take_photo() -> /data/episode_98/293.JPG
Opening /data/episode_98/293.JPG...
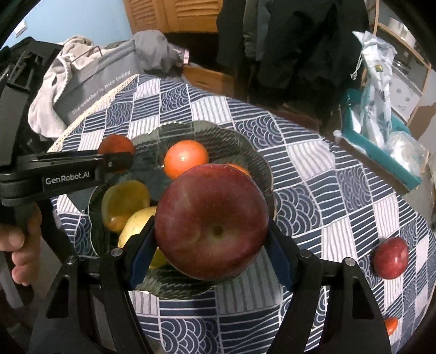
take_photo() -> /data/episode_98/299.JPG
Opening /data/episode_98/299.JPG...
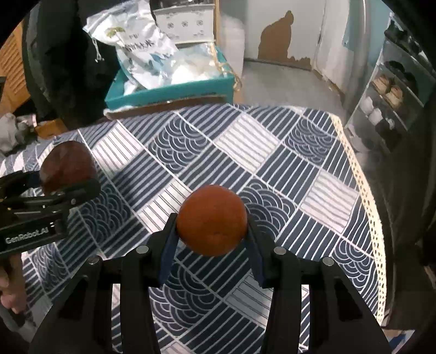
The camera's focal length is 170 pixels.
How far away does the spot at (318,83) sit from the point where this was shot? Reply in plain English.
Relative to the camera, the spot at (318,83) sits at a depth of 113.8 cm.

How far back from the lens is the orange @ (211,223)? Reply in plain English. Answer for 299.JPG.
The orange @ (211,223) appears at a camera distance of 9.3 cm.

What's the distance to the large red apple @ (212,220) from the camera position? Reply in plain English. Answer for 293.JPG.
The z-distance from the camera to the large red apple @ (212,220) is 9.1 cm.

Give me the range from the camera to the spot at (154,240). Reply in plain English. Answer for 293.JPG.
The spot at (154,240) sits 9.9 cm from the camera.

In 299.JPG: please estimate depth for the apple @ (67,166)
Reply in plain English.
The apple @ (67,166) has a depth from the camera of 10.1 cm.

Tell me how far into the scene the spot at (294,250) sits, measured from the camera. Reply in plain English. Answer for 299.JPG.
The spot at (294,250) appears at a camera distance of 17.0 cm.

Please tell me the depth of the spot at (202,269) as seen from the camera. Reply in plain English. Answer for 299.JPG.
The camera is separated from the spot at (202,269) by 16.7 cm.

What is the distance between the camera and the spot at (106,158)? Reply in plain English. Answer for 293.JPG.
The spot at (106,158) lies at roughly 12.5 cm from the camera.

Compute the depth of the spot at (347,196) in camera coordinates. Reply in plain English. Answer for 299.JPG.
Seen from the camera, the spot at (347,196) lies at a depth of 18.7 cm.

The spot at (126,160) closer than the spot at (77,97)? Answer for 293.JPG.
yes

